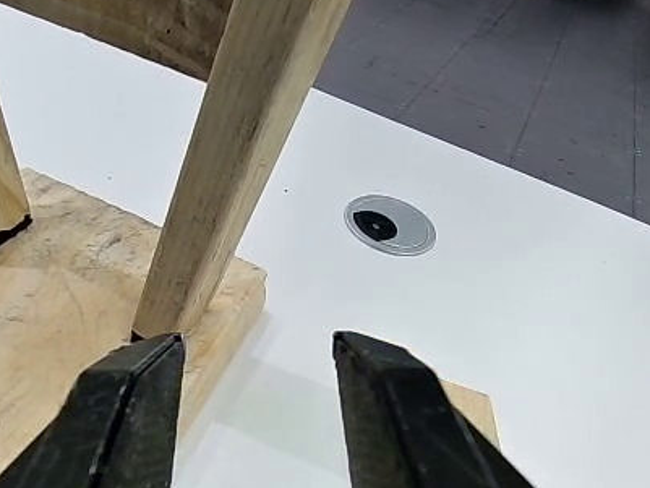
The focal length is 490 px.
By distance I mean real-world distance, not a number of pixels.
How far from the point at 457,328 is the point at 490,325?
0.069ft

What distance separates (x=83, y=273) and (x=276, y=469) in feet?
0.380

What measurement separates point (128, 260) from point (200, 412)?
76mm

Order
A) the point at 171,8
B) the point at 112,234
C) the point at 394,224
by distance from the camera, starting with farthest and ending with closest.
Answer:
1. the point at 394,224
2. the point at 112,234
3. the point at 171,8

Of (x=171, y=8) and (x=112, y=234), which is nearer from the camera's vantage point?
(x=171, y=8)

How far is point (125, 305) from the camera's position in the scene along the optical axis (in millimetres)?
194

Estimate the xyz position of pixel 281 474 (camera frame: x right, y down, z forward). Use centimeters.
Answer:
(-1.6, 8.9, 17.9)

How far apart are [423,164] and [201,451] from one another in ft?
0.896

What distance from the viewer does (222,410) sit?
0.641 feet

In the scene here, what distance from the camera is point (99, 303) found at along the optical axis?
192 millimetres

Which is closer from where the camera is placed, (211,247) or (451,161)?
(211,247)

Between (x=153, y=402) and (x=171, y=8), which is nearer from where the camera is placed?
(x=153, y=402)

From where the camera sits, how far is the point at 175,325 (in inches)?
6.86

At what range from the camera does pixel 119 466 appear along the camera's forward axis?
0.186ft

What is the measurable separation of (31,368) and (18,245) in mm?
68

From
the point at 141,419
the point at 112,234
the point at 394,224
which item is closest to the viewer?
the point at 141,419

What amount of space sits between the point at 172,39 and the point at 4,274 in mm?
122

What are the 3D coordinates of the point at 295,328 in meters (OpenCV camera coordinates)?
(-0.014, 0.042, 0.241)

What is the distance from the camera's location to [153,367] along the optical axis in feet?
0.240

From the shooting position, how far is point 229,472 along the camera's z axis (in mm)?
176

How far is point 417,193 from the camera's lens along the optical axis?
1.170 ft

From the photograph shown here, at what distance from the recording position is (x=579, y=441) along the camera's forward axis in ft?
0.786

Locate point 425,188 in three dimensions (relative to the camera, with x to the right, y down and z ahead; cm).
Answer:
(6.8, -3.6, 36.2)
